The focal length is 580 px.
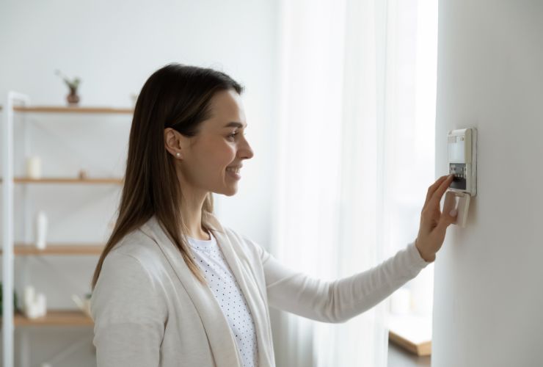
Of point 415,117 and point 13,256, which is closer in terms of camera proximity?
point 415,117

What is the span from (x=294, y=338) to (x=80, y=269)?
1520mm

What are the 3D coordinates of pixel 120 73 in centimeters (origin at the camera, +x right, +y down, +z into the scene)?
(-91, -66, 347)

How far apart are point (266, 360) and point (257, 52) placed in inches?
99.7

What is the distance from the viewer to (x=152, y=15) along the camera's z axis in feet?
11.4

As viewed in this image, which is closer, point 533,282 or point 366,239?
point 533,282

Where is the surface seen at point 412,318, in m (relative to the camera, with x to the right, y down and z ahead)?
(0.48, 0.46, 1.95)

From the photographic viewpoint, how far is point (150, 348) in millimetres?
1089

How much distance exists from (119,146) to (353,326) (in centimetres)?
222

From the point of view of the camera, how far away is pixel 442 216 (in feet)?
3.53

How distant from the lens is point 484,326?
0.89m

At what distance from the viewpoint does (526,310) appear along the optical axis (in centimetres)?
74

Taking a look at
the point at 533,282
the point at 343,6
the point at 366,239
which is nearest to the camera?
the point at 533,282

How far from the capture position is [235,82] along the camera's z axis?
1399 millimetres

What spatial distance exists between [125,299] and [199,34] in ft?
8.79

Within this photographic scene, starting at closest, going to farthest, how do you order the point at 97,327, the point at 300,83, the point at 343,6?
the point at 97,327
the point at 343,6
the point at 300,83

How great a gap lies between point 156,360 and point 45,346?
8.90 ft

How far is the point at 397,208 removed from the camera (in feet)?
7.32

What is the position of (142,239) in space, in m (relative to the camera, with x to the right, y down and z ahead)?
(-0.27, 0.12, 1.22)

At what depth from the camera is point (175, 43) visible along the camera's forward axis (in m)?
3.49

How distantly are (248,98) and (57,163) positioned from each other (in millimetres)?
1220

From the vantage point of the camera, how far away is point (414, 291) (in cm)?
204

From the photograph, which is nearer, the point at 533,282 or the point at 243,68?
the point at 533,282
